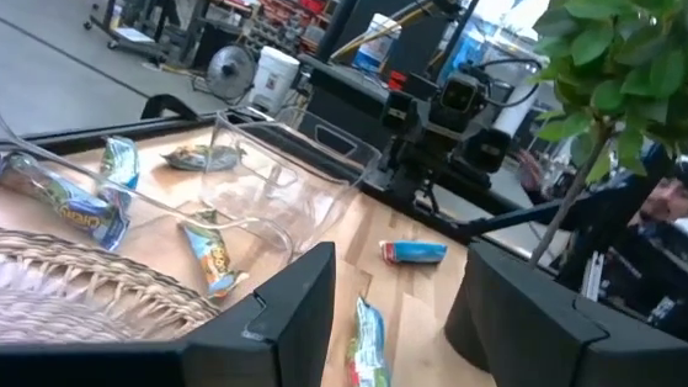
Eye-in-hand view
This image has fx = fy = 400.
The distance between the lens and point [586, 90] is 34 centimeters.
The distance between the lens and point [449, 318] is 38 centimeters.
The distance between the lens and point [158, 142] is 44 centimeters.
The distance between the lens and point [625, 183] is 67 centimeters.
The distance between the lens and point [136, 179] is 36 centimeters.
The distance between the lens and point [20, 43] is 236 centimeters.
